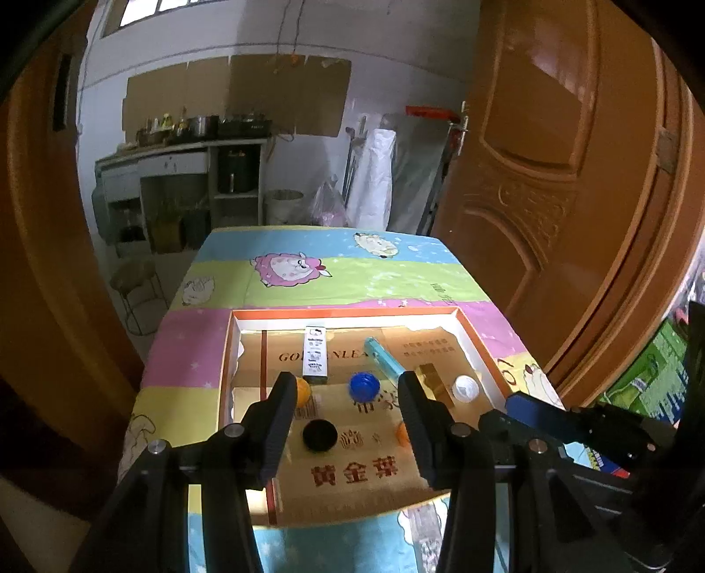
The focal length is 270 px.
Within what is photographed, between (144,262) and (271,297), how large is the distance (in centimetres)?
111.4

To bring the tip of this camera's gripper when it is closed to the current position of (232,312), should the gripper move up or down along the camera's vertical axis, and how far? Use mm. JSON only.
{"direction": "up", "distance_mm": 30}

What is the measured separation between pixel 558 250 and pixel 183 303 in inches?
30.88

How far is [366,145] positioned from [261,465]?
4.932 feet

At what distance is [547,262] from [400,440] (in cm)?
61.4

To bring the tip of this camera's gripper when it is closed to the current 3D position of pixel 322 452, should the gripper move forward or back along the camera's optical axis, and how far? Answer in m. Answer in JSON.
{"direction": "forward", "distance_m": 0.082}

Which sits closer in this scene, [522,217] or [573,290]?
[573,290]

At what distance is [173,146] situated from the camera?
1.096 metres

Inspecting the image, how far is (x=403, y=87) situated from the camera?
154.3cm

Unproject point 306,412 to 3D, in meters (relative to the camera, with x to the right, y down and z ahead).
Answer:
(-0.039, 0.097, 0.238)

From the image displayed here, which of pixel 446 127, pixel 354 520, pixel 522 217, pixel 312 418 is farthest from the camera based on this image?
pixel 446 127

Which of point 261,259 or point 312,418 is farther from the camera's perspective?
point 261,259

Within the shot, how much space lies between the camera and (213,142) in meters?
1.170

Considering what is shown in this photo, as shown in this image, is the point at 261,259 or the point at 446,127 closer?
the point at 261,259

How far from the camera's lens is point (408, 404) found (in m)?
0.100

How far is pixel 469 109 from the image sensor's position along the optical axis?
78.6 centimetres

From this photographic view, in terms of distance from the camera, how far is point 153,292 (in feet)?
3.985

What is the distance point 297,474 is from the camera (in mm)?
193

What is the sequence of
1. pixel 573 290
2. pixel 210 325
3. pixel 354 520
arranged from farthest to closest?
pixel 573 290 > pixel 210 325 > pixel 354 520

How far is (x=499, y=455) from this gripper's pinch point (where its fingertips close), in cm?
8.2

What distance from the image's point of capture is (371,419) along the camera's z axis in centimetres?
24.3

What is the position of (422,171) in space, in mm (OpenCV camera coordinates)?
(421, -784, 1371)

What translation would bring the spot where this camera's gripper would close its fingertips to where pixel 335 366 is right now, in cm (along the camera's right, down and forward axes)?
(-1.5, 2.9, 15.9)

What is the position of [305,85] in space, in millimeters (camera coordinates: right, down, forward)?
(-312, -1588, 1431)

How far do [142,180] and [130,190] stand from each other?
0.382 ft

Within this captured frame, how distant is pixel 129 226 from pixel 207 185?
68.5cm

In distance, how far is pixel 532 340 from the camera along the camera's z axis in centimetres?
61.0
